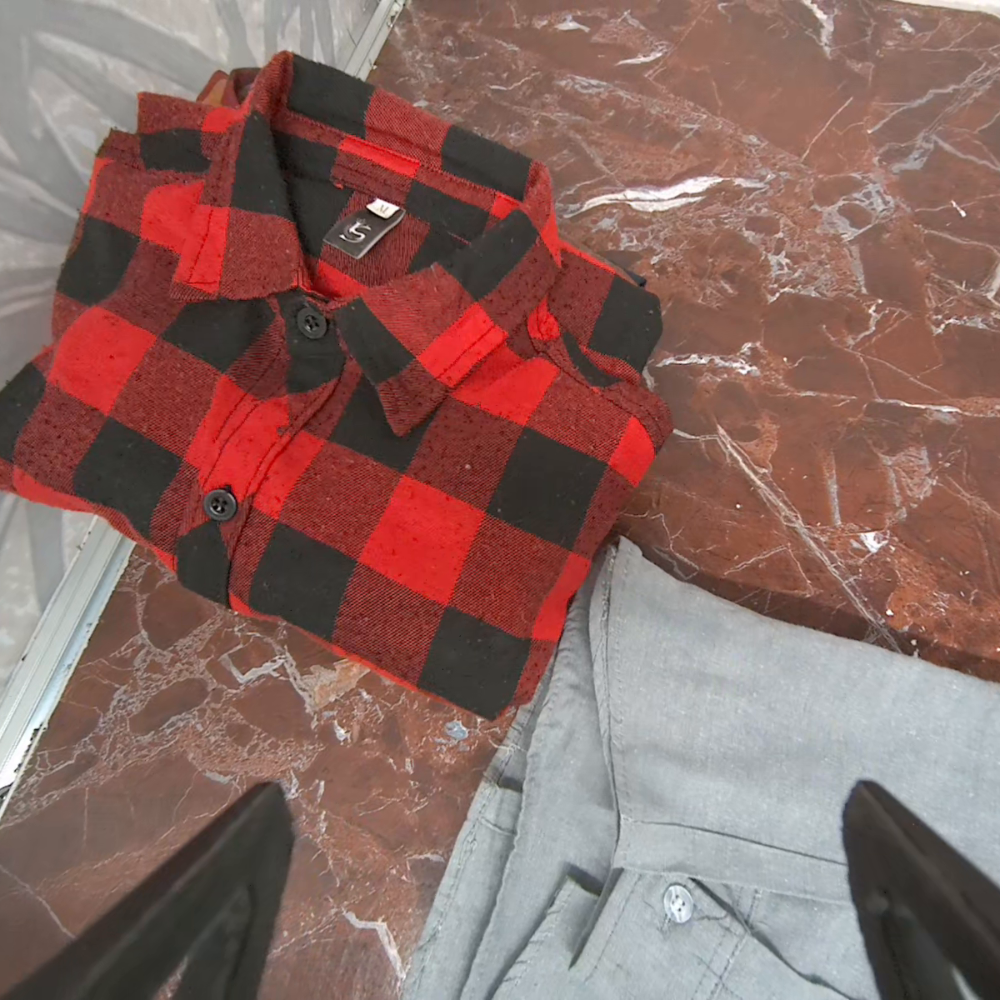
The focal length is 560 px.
Q1. How do I get my jaws over to the red-and-black plaid shirt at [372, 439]? Need all three directions.
A1. left by 0.079 m, up by 0.003 m and forward by 0.160 m

Q2. Along the approach direction, how far must the gripper still advance to reach the button at [222, 502]?
A2. 0.141 m

Q3. Give the lateral move that would center the gripper on the button at [222, 502].
A3. left by 0.136 m

